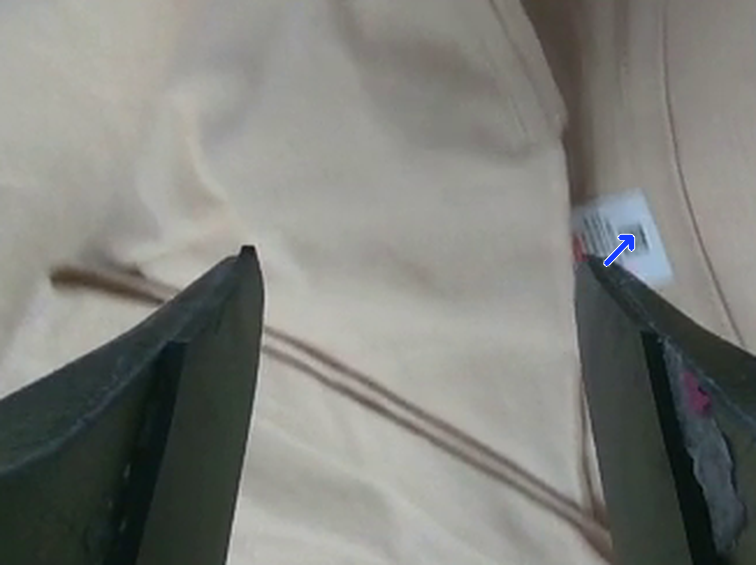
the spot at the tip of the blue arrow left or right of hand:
Right
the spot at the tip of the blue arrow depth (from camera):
22 centimetres
